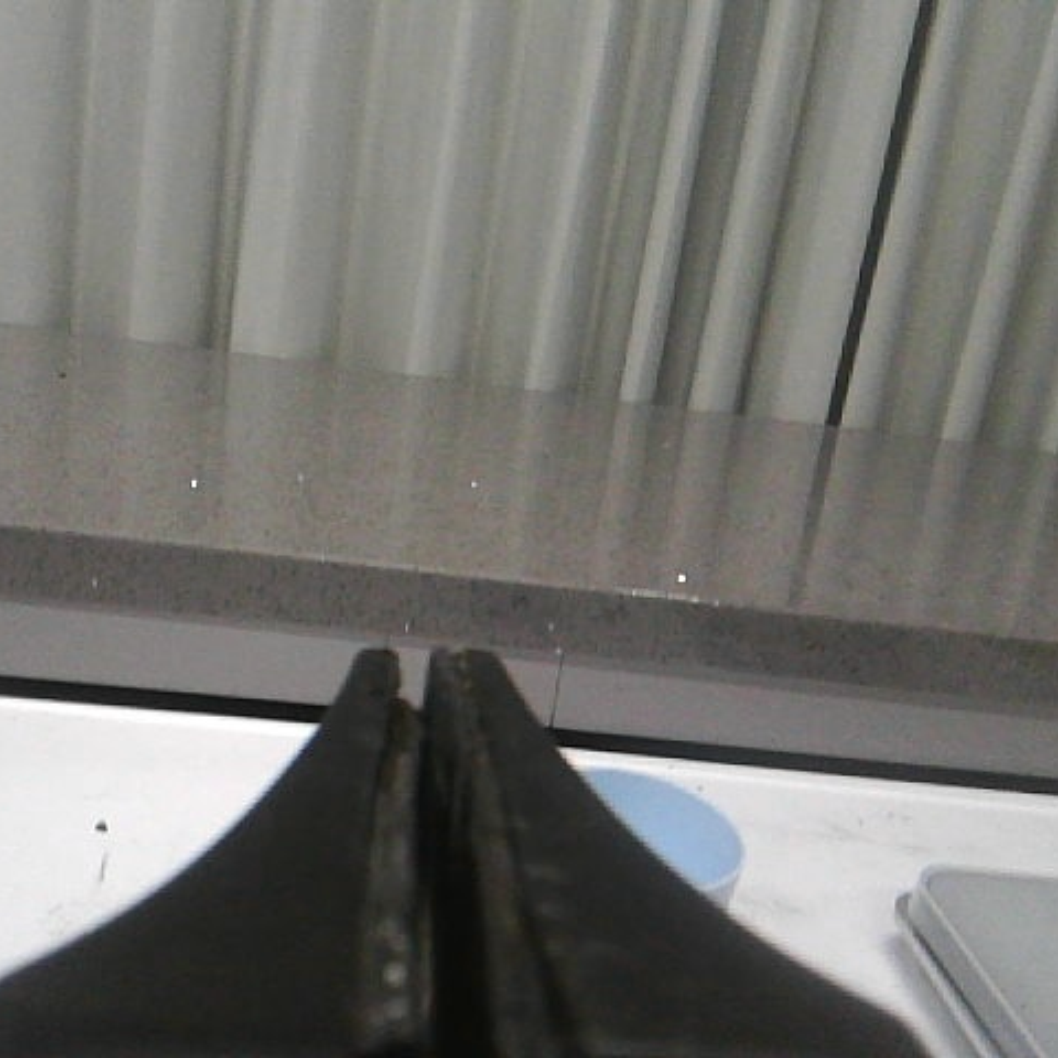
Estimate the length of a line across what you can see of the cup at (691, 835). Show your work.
Actual size ≈ 6.3 cm
Edges: (611, 768), (739, 875)
Apparent size = √((739 - 611)² + (875 - 768)²) = 167 px
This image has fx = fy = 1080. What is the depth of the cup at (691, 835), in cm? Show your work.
Distance = focal length · actual size / apparent size = 1080 · 6.3 / 167 = 40.7 cm
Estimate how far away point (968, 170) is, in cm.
106.5
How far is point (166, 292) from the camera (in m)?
1.106
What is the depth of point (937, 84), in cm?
103.8
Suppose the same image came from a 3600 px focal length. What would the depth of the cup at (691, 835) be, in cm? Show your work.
Distance = focal length · actual size / apparent size = 3600 · 6.3 / 167 = 135.8 cm
